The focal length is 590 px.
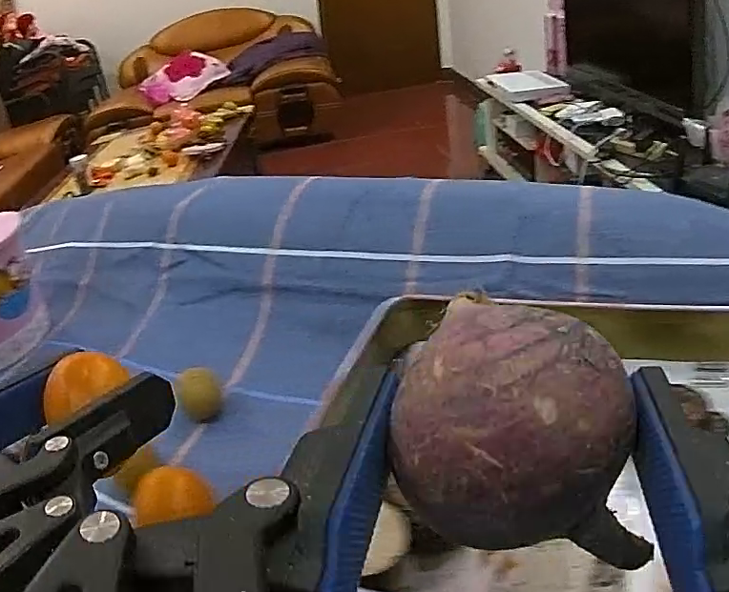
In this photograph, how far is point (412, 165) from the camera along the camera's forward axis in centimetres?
283.3

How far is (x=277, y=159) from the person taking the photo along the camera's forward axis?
318.3cm

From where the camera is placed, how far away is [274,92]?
3.104m

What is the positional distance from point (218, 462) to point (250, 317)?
0.339 ft

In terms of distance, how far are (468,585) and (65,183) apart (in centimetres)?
210.3

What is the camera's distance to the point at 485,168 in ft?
8.689

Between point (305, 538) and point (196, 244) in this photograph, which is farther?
point (196, 244)

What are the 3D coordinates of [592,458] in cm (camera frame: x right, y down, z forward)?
(3.5, 2.7, 8.7)

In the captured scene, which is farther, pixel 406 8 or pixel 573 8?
pixel 406 8

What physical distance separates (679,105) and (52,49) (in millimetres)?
3767

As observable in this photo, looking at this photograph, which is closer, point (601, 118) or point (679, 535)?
point (679, 535)

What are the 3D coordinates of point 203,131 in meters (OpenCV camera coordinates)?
(-0.610, -0.577, 2.045)

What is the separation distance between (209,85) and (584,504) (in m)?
3.499

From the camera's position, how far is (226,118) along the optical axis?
7.391 feet

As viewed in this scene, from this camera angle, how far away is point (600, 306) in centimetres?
23.7

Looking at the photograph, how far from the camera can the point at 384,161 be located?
2.940m

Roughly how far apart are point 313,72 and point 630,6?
6.698ft

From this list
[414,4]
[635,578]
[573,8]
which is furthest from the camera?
[414,4]

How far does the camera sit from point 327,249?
0.337m

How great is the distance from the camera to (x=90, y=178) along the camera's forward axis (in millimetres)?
1778

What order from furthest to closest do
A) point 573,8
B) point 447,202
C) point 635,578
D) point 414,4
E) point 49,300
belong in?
point 414,4
point 573,8
point 49,300
point 447,202
point 635,578

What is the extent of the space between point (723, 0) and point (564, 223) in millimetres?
1427

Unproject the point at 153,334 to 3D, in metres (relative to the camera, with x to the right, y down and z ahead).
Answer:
(-0.136, 0.026, 0.358)
